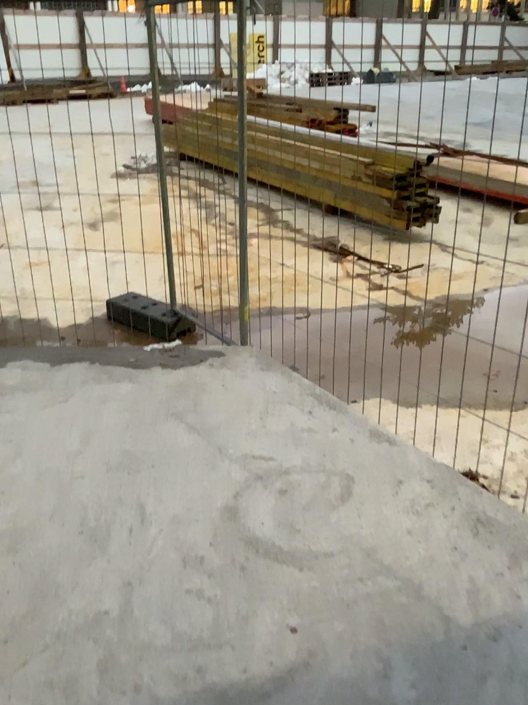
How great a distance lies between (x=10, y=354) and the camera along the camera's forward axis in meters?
3.83

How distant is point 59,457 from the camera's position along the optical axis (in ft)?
8.96

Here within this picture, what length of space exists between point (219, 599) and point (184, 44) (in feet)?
8.88

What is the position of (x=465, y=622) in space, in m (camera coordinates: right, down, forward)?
(0.54, 0.72, 1.81)

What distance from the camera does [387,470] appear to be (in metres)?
2.54

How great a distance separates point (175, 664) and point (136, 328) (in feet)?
7.80

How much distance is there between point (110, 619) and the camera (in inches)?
74.2

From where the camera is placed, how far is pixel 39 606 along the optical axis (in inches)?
76.5

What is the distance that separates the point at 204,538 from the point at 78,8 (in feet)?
8.12

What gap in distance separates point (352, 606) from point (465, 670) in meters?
0.34

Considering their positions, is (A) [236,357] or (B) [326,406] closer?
(B) [326,406]

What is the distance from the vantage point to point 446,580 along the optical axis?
1.97 meters

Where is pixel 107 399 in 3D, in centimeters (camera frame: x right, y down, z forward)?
(-74, 22, 323)

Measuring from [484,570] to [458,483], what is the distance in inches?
18.3

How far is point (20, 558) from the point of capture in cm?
215

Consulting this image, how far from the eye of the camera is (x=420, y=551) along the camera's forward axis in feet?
6.86

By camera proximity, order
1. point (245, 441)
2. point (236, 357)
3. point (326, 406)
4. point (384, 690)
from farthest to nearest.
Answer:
point (236, 357) > point (326, 406) > point (245, 441) > point (384, 690)

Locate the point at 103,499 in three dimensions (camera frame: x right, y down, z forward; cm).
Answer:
(-57, 53, 244)

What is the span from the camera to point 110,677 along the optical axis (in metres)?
1.70

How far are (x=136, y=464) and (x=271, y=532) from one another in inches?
27.6

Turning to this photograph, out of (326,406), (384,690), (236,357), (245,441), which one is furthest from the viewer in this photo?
(236,357)

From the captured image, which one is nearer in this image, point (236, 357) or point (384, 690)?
point (384, 690)

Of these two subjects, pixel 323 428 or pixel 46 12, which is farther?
pixel 46 12
